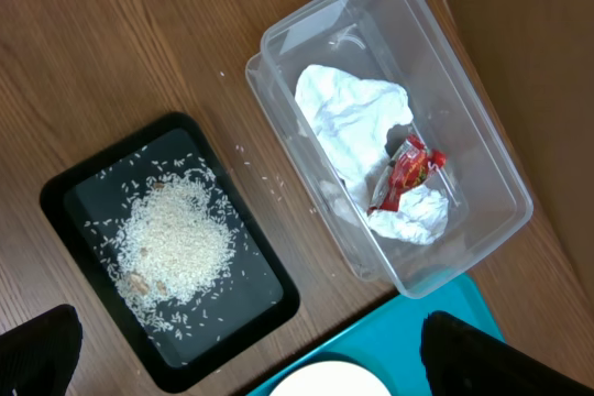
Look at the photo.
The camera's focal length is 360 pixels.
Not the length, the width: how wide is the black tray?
Roughly 20.0 centimeters.
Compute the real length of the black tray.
Roughly 28.8 centimeters.
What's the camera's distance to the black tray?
Roughly 44.0 centimeters.
